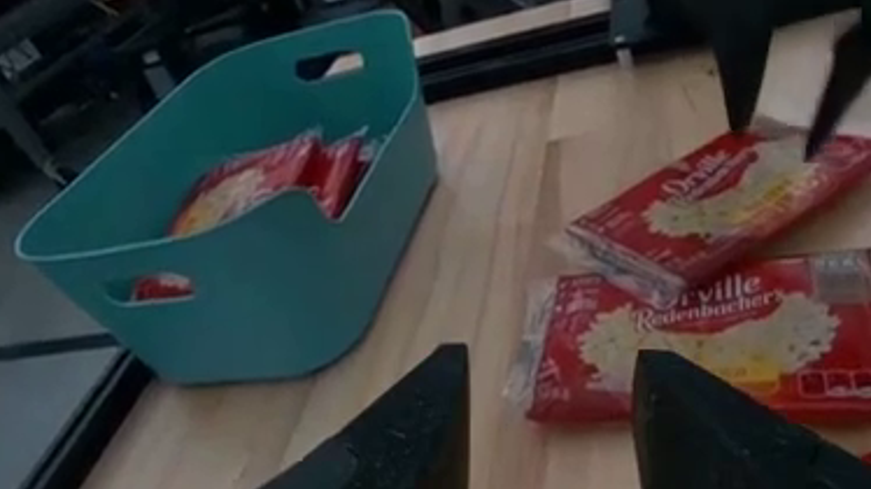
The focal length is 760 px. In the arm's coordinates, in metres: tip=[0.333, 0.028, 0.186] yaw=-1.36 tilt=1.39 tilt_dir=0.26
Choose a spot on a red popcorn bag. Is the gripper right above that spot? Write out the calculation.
Red popcorn bag: at (792, 329)
Going straight down, the gripper lands: below the picture
Gap right in the picture ≈ 0.080 m
Gap up in the picture ≈ 0.185 m
Picture right, in the arm's axes = (cos(yaw), sin(yaw)) = (cos(-1.36), sin(-1.36)) = (0.209, -0.978)
Picture up, in the arm's axes = (-sin(yaw), cos(yaw)) = (0.978, 0.209)
Move = gap right × picture right + gap up × picture up = 0.080 × (0.209, -0.978) + 0.185 × (0.978, 0.209) = (0.198, -0.040) m
New position = tip + move = (0.333, 0.028) + (0.198, -0.040) = (0.531, -0.012) m
Distance to move = √(0.198² + (-0.040)²) = 0.202 m
Lined up (within 0.02 m)? 0.202 ≥ 0.02, so no
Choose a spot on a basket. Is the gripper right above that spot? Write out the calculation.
Basket: at (289, 268)
Going straight down, the gripper lands: below the picture
Gap right in the picture ≈ -0.151 m
Gap up in the picture ≈ 0.247 m
Picture right, in the arm's axes = (cos(yaw), sin(yaw)) = (cos(-1.36), sin(-1.36)) = (0.209, -0.978)
Picture up, in the arm's axes = (-sin(yaw), cos(yaw)) = (0.978, 0.209)
Move = gap right × picture right + gap up × picture up = -0.151 × (0.209, -0.978) + 0.247 × (0.978, 0.209) = (0.210, 0.199) m
New position = tip + move = (0.333, 0.028) + (0.210, 0.199) = (0.543, 0.227) m
Distance to move = √(0.210² + 0.199²) = 0.289 m
Lined up (within 0.02 m)? 0.289 ≥ 0.02, so no
